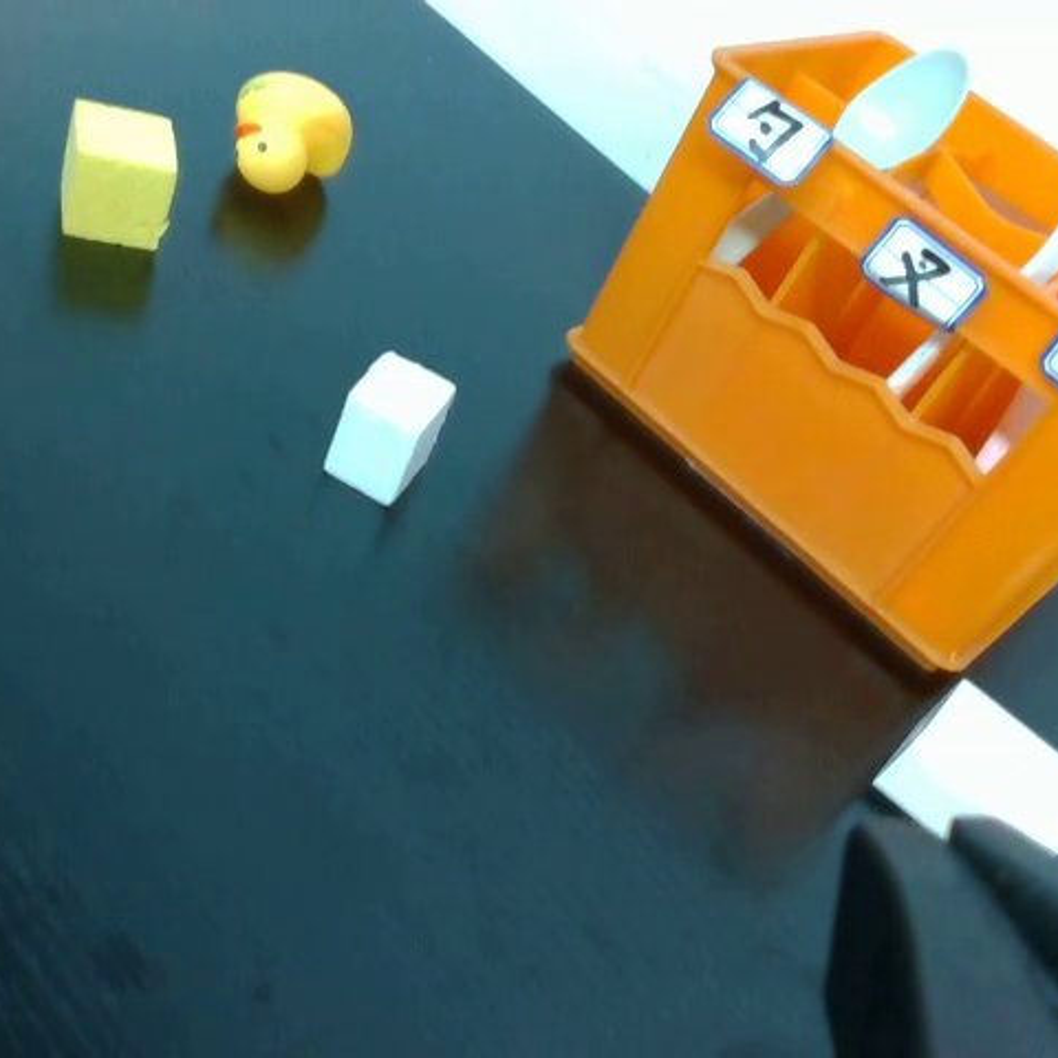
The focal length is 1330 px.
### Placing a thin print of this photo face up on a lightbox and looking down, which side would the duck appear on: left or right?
left

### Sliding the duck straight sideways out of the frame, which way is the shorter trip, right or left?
left

